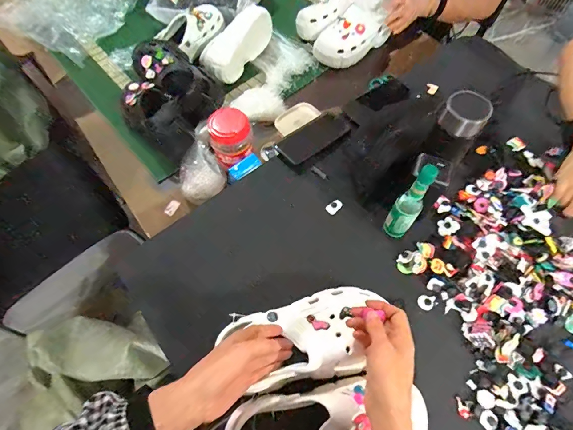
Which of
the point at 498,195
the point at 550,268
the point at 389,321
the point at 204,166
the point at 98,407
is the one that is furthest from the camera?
the point at 204,166

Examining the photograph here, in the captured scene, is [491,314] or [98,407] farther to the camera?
[491,314]

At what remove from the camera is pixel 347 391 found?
1.352 feet

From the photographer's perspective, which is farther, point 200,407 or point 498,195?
point 498,195

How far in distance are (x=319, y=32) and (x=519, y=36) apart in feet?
5.48

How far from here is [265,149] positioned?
28.38 inches

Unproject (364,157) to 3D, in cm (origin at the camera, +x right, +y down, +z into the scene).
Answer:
(15.5, -11.5, 66.1)

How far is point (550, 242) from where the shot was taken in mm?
561

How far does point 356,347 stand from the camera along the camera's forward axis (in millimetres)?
429

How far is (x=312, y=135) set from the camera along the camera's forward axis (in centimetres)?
69.4

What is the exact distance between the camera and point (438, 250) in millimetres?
575

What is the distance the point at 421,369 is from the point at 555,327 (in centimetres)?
21.7

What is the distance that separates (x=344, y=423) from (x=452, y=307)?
0.26m

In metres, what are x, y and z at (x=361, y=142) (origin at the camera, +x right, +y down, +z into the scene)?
(0.152, -0.150, 0.677)

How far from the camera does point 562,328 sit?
0.51m

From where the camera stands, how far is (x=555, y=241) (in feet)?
1.84

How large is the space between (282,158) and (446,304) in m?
0.40

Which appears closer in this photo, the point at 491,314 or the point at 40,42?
the point at 491,314

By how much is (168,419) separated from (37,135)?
1172 millimetres

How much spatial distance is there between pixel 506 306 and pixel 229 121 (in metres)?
0.61

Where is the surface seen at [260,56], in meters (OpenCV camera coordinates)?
(-0.075, -0.460, 0.949)

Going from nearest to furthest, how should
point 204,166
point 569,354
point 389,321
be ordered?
point 389,321, point 569,354, point 204,166

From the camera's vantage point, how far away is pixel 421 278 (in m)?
0.56
